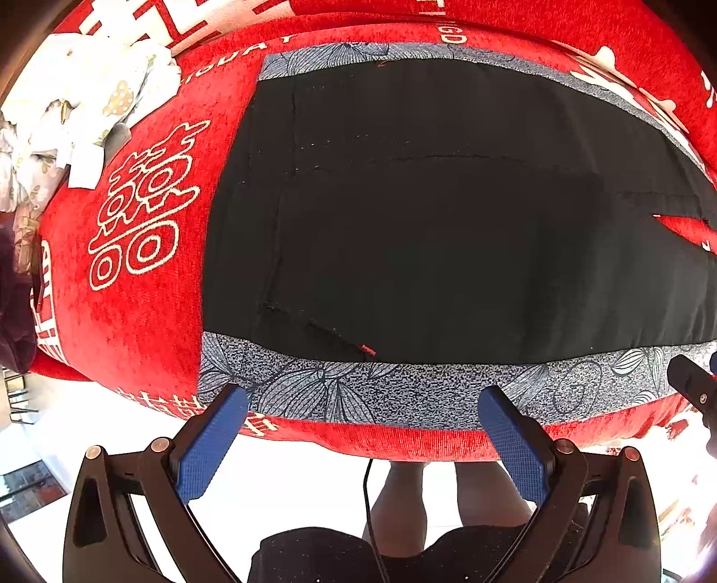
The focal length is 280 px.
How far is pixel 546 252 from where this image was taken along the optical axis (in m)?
0.14

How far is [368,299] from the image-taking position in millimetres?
162

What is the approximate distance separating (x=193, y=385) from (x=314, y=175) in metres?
0.19

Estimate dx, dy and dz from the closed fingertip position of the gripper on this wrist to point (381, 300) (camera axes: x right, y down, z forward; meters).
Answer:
(0.014, -0.035, 0.030)

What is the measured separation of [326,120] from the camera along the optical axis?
183 mm

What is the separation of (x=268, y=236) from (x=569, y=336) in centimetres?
21.3

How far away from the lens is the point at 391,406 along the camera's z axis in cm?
15.5

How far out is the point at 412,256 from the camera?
15.9 centimetres

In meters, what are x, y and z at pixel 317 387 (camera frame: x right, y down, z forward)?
(-0.025, 0.052, 0.162)

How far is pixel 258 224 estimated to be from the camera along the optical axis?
18.0 centimetres

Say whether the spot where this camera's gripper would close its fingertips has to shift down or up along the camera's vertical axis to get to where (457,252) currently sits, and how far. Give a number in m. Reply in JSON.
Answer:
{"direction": "up", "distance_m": 0.064}

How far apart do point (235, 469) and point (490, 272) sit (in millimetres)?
952

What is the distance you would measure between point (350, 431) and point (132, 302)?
220mm

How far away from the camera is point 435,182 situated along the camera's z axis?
0.16 metres

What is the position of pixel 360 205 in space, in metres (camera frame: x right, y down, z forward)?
(0.002, -0.061, 0.169)

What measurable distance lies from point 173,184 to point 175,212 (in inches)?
1.20

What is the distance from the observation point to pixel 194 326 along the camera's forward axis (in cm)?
18.4

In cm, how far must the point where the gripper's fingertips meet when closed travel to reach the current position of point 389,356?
3.2

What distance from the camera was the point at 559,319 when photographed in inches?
5.55

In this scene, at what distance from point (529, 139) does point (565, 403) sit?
19.8cm

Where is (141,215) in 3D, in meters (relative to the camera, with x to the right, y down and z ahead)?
(-0.201, -0.080, 0.188)

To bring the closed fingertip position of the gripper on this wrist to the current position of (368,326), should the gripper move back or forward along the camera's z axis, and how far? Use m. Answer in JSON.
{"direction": "forward", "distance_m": 0.030}
